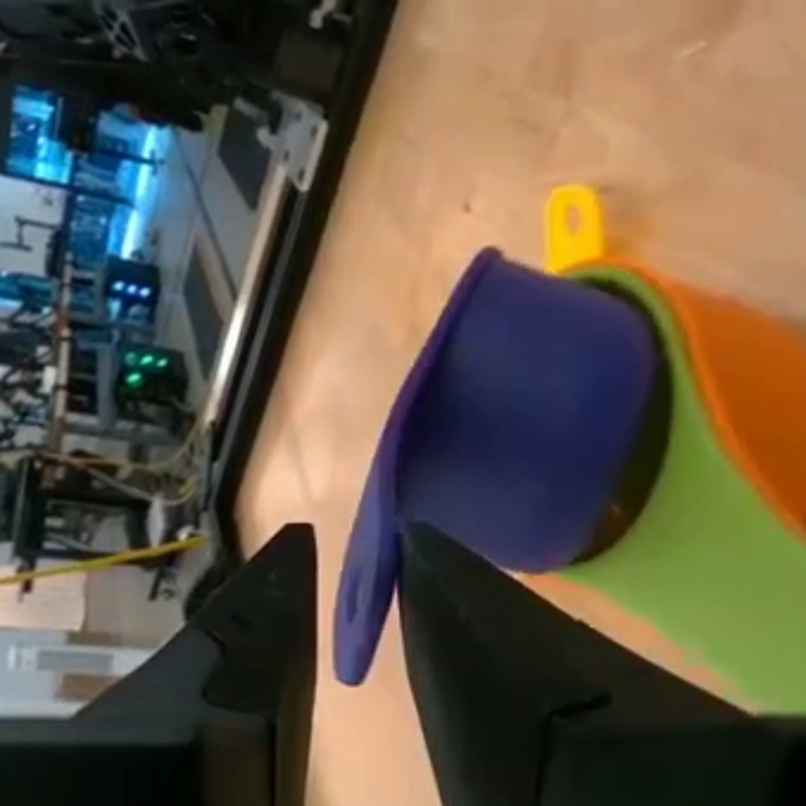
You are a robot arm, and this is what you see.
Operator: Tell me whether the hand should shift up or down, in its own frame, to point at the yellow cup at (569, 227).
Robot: up
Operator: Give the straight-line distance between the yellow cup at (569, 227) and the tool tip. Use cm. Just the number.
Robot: 20.9
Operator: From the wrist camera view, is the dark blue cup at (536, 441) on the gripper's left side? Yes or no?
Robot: no
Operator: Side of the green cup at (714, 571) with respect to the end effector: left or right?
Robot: right
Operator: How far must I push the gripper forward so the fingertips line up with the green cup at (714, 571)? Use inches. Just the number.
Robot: 1.5
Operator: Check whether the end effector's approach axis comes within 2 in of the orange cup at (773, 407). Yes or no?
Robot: no
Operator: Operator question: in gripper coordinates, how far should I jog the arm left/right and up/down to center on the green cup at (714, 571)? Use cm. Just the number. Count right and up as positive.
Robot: [7.5, -2.3]
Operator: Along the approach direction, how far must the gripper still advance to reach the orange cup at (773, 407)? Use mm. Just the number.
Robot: 66
